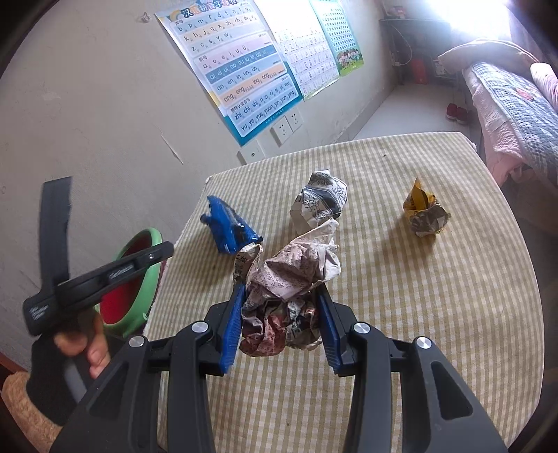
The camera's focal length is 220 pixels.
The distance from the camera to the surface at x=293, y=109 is 78.1 centimetres.
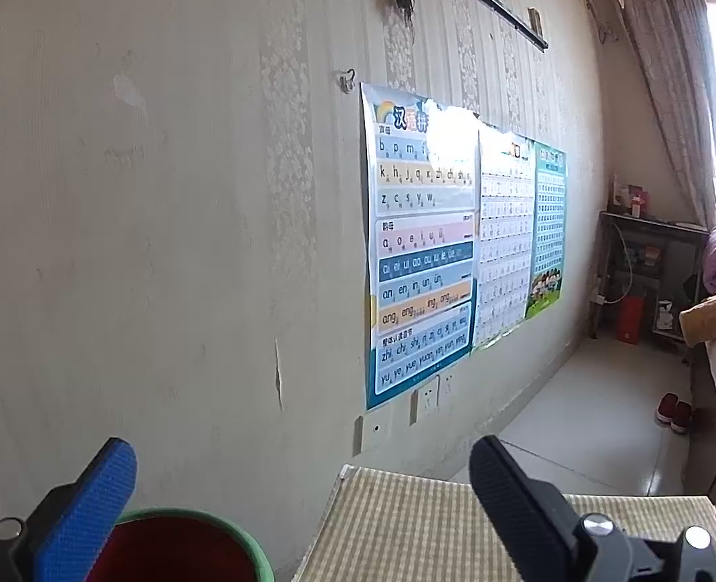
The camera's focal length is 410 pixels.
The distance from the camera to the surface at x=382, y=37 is 63.7 centimetres.
